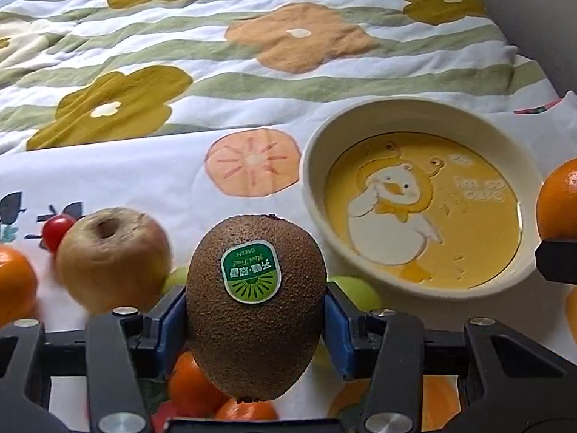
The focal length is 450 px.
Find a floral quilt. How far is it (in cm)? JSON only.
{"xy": [264, 37], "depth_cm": 85.8}
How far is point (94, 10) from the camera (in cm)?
102.9
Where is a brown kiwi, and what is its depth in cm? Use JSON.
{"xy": [251, 347], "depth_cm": 12.5}
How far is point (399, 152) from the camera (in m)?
0.37
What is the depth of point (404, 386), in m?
0.07
